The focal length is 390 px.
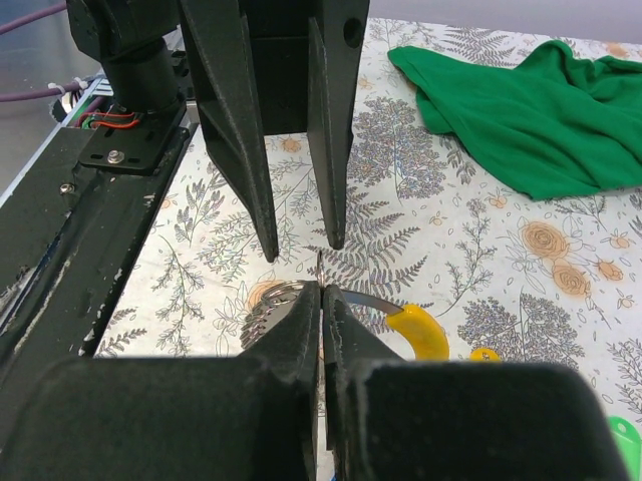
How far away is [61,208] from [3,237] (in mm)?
46

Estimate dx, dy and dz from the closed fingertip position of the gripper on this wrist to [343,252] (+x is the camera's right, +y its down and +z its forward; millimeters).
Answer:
(16, -13, 171)

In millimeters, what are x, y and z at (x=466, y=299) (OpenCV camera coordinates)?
(109, 41, 300)

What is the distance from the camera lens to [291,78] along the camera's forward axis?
0.581ft

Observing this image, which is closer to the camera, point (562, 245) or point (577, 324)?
point (577, 324)

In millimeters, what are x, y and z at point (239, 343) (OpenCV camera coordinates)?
(-59, 68, 272)

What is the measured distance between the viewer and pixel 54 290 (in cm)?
28.8

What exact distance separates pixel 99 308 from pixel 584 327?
357 millimetres

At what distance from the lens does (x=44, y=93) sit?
409 millimetres

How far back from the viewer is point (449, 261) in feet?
1.048

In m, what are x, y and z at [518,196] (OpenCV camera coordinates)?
(0.181, -0.045, 0.364)

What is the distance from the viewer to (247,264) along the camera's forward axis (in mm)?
308

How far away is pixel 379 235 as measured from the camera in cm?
33.1

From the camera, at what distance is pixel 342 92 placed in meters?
0.146

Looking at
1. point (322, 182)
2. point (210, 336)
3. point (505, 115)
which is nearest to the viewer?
point (322, 182)

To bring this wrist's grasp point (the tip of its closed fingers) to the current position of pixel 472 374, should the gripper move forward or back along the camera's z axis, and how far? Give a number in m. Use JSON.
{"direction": "back", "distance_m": 0.116}

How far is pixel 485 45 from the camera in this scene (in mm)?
526

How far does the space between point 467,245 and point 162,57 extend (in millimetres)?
323

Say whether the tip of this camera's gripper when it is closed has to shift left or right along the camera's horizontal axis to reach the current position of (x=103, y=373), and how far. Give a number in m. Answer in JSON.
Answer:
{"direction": "left", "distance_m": 0.019}

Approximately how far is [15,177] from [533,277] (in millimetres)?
454

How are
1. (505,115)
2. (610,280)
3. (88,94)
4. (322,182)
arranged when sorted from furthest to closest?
1. (88,94)
2. (505,115)
3. (610,280)
4. (322,182)

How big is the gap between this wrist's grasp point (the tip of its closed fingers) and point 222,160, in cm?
8.1

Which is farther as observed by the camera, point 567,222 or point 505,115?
point 505,115

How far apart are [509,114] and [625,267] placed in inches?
6.82

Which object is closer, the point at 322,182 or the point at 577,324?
the point at 322,182

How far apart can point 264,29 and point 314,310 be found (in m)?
0.117

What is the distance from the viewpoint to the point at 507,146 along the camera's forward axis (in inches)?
14.84
